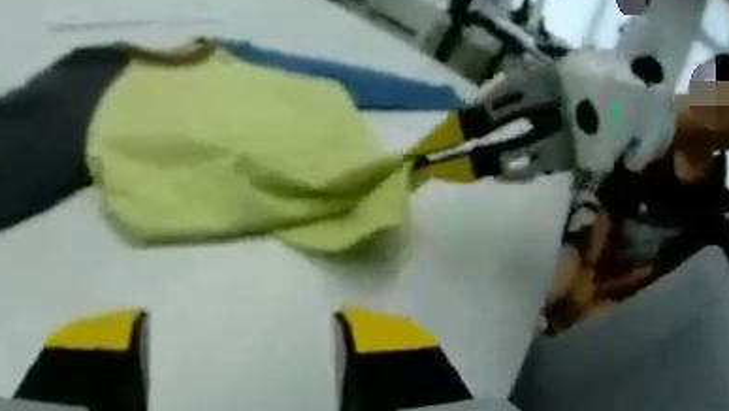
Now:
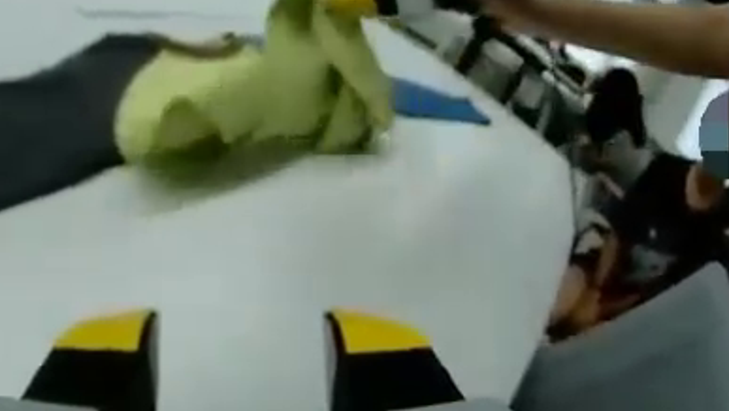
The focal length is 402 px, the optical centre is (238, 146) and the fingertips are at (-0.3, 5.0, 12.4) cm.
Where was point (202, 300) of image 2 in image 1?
[191, 313]
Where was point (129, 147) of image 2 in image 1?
[104, 164]
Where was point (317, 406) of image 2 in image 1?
[322, 409]
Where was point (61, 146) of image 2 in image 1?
[36, 167]
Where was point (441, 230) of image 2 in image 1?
[430, 226]
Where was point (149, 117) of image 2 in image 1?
[123, 131]
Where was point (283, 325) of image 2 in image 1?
[281, 330]
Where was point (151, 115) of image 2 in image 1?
[125, 129]
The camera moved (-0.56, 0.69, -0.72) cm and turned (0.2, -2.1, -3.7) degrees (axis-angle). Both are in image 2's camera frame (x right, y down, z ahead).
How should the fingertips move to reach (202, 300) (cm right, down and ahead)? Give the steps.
In image 1: (191, 313)
Lens distortion: too large to triangulate
Depth by eye ~ 20.1 cm
Right of the camera ~ -1.9 cm
Down from the camera ~ 8.2 cm
From the fingertips = (right, down, depth) - fingertips = (-1.9, 8.2, 20.1) - (-0.3, 5.0, 12.4) = (-1.6, 3.2, 7.7) cm
Is that point where the fingertips would close? no
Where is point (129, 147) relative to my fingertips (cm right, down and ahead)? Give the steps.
In image 1: (104, 164)
Lens distortion: too large to triangulate
Depth by eye ~ 27.4 cm
Right of the camera ~ -7.6 cm
Down from the camera ~ 0.1 cm
From the fingertips = (right, down, depth) - fingertips = (-7.6, 0.1, 27.4) - (-0.3, 5.0, 12.4) = (-7.3, -4.9, 15.0) cm
Is that point where the fingertips would close? no
